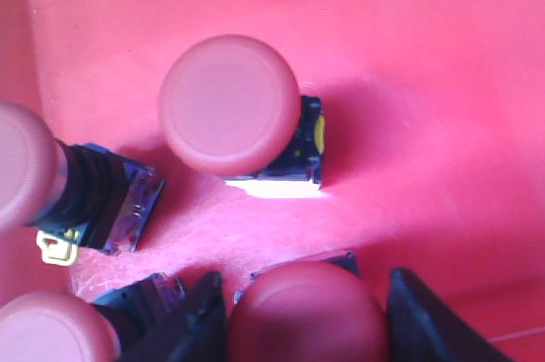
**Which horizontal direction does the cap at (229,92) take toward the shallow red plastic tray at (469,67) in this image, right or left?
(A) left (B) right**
(B)

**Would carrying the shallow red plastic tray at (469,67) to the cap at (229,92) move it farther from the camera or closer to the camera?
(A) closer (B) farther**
(A)

